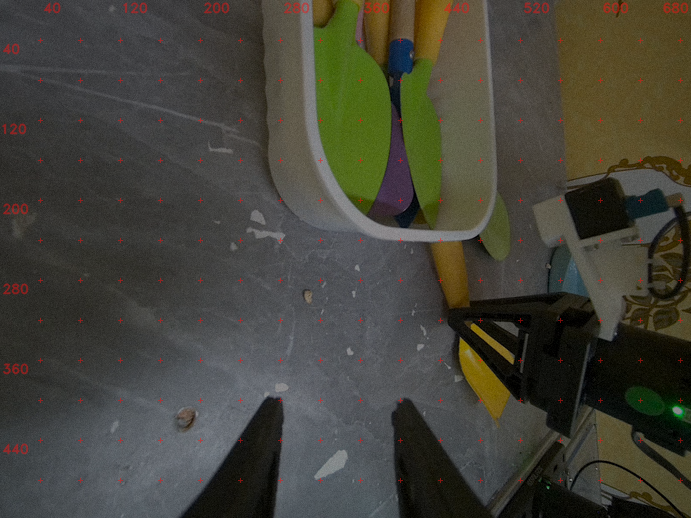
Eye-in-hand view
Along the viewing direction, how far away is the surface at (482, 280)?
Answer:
13.2in
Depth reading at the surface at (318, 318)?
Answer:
7.5in
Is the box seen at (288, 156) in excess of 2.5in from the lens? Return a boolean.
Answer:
True
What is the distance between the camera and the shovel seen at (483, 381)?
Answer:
11.7in
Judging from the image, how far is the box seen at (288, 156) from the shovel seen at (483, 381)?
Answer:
11.0in
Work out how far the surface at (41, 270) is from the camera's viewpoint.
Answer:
4.2in
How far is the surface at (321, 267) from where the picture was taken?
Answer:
7.6in
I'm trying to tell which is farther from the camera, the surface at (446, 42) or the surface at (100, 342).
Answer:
The surface at (446, 42)
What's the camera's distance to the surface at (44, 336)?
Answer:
4.2in
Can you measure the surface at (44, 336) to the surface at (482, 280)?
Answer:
13.9in
